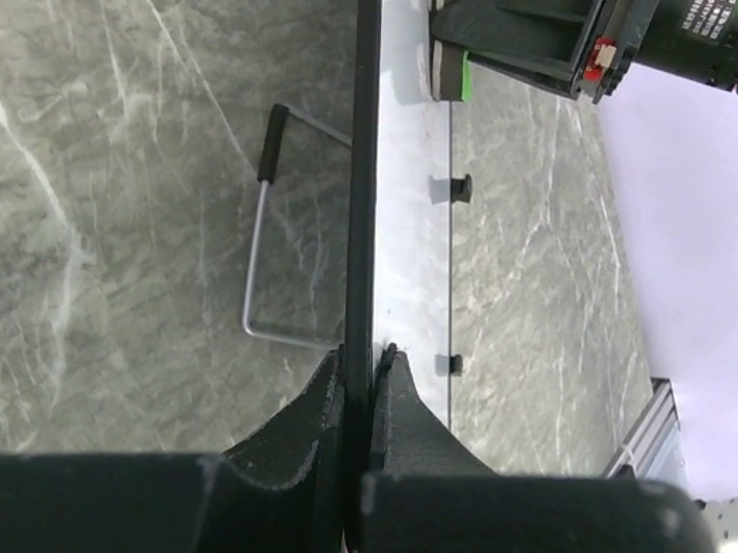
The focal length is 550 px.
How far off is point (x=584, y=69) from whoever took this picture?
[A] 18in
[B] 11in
[B]
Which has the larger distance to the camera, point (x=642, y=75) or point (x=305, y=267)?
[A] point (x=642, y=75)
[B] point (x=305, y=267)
[A]
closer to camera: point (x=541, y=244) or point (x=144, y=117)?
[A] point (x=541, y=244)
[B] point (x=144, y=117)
[B]
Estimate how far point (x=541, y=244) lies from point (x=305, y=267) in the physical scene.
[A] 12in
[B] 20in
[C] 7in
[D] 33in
[A]
